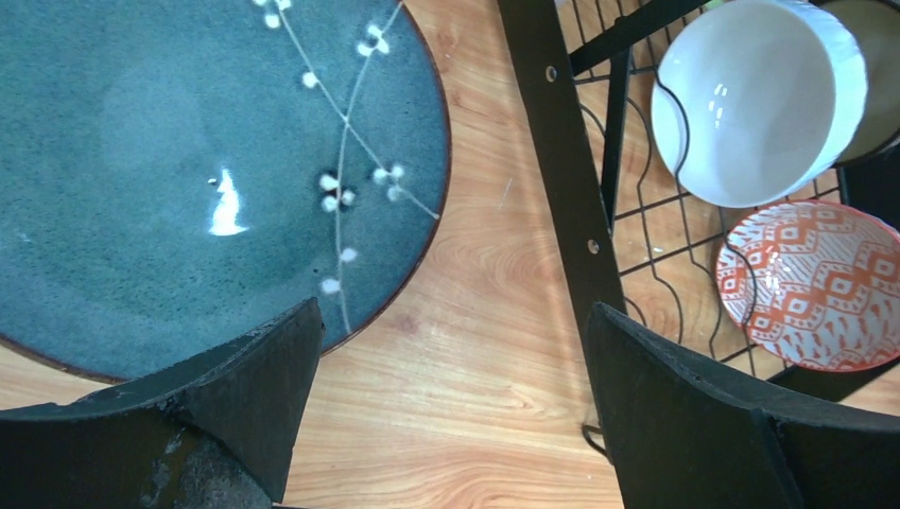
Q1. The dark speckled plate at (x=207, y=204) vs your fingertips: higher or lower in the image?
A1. higher

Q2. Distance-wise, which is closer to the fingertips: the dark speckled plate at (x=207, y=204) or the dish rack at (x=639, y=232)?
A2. the dark speckled plate

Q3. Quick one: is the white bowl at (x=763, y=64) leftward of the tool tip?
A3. no

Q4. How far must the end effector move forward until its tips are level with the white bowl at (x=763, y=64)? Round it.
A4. approximately 18 cm

